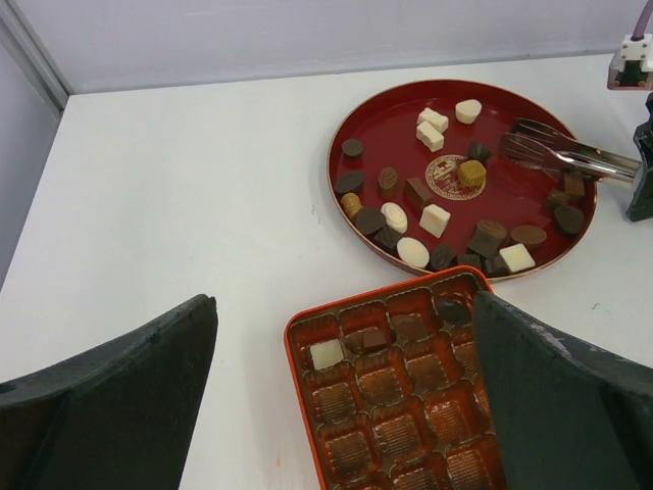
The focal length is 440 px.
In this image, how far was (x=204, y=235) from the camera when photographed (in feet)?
1.61

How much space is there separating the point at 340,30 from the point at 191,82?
0.738 feet

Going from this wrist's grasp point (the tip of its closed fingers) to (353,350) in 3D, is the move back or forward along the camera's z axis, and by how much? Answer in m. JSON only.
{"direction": "forward", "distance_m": 0.243}

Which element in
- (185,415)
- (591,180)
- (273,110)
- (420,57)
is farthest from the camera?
(420,57)

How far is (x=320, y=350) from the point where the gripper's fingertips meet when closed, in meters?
0.25

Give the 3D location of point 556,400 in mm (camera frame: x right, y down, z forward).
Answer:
(47, 32, 86)

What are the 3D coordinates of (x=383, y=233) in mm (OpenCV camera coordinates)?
(60, -12, 461)

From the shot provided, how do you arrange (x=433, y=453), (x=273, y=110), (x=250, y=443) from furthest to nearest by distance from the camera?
1. (x=273, y=110)
2. (x=250, y=443)
3. (x=433, y=453)

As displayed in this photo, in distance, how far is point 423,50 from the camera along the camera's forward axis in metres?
0.63

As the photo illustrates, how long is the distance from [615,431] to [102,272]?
49.4 cm

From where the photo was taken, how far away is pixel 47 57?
1.962 ft

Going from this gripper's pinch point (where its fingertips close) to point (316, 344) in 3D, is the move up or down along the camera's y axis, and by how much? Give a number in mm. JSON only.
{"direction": "down", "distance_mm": 69}

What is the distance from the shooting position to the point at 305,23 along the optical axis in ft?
1.91

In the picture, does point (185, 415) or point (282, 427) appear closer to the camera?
point (185, 415)

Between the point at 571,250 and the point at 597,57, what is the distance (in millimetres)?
362

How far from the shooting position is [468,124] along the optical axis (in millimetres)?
562

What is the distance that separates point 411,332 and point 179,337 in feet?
0.99

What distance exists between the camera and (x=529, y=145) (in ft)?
1.60

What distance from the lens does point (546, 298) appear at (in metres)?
0.43

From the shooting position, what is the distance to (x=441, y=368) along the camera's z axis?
374 mm

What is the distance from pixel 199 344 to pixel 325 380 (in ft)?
0.88

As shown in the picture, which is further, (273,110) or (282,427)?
(273,110)

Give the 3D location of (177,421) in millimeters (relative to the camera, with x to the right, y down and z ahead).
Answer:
(-38, 45, 114)

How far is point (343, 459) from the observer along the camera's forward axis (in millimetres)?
351

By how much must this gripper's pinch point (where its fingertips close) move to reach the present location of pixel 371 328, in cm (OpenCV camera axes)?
(3.5, 5.6, 24.6)

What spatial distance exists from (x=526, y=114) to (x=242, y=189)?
37.1 centimetres

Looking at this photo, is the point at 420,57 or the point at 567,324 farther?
the point at 420,57
